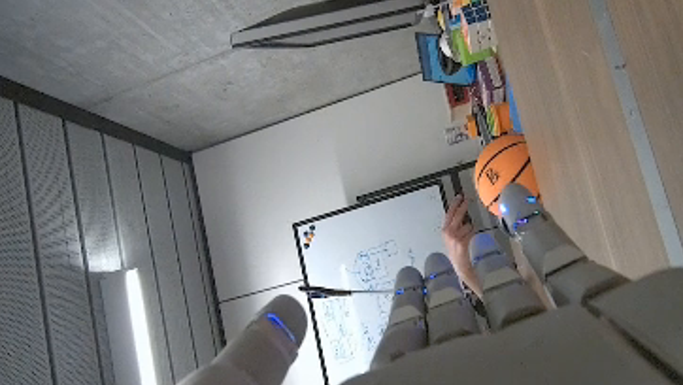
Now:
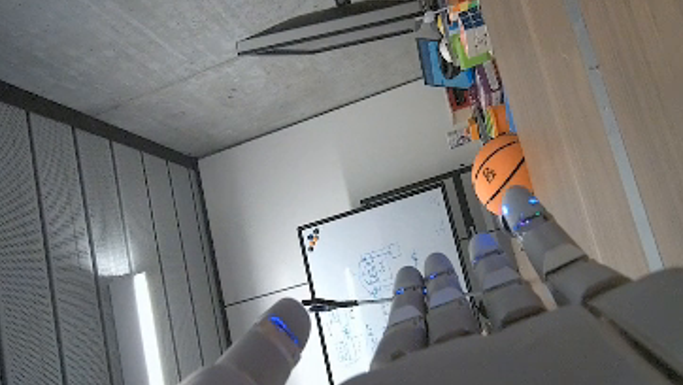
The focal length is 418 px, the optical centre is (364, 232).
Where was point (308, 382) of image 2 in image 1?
[304, 381]
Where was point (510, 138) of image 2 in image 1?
[515, 138]
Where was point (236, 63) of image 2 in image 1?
[231, 55]
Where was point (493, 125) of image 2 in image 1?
[495, 123]
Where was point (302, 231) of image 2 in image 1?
[298, 227]
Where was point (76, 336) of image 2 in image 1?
[66, 334]
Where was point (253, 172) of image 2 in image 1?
[248, 167]
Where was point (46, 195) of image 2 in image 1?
[35, 189]
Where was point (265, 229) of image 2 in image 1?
[260, 225]
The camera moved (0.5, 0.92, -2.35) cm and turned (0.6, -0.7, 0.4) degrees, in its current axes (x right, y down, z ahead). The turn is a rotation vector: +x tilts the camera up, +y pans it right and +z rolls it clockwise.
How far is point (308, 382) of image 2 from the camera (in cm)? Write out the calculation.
Match in image 1: (304, 381)
Lens distortion: small, but non-square pixels can throw off triangulation
Depth by eye ≈ 242.7 cm
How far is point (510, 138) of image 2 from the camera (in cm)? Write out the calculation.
Match in image 1: (515, 138)
Lens distortion: small, but non-square pixels can throw off triangulation
Depth by eye ≈ 61.1 cm
